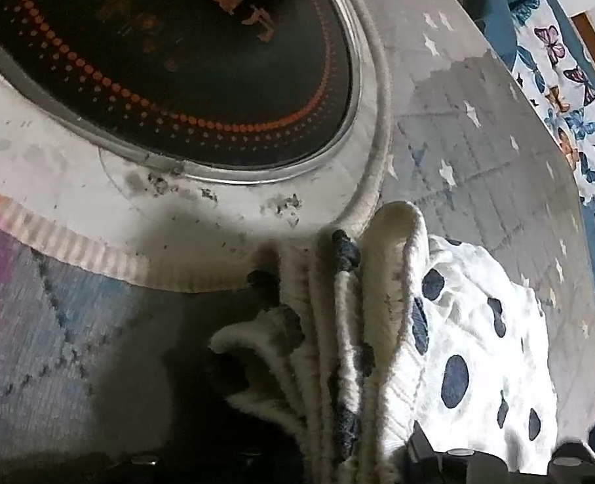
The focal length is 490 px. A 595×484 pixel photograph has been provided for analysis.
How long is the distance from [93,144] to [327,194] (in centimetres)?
11.3

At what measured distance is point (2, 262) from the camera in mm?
119

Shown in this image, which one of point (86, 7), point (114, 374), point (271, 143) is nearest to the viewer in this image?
point (114, 374)

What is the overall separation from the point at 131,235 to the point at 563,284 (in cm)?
44.9

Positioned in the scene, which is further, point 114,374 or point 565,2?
point 565,2

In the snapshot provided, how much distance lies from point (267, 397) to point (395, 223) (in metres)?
0.06

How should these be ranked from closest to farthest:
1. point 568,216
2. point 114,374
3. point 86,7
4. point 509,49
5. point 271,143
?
point 114,374, point 86,7, point 271,143, point 568,216, point 509,49

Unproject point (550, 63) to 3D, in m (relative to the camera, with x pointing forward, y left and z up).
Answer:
(1.854, -1.076, 0.831)

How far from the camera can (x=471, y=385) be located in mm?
173

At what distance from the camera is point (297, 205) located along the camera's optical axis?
20.9 centimetres

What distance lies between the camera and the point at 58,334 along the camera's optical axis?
0.406 ft

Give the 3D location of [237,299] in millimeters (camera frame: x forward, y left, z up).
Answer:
(171, 21, -20)

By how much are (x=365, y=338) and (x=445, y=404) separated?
0.06m

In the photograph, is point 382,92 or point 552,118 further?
point 552,118

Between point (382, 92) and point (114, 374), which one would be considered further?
point (382, 92)

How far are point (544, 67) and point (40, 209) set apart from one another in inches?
86.86

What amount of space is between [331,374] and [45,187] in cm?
10.1

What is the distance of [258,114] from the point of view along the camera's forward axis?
0.21 metres

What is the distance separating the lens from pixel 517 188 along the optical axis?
1.404 feet

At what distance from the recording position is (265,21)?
24.3cm

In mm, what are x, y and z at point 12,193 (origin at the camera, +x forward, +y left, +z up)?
(126, 84, 17)

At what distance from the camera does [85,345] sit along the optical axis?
0.13 m

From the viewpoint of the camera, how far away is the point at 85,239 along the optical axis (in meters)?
0.14
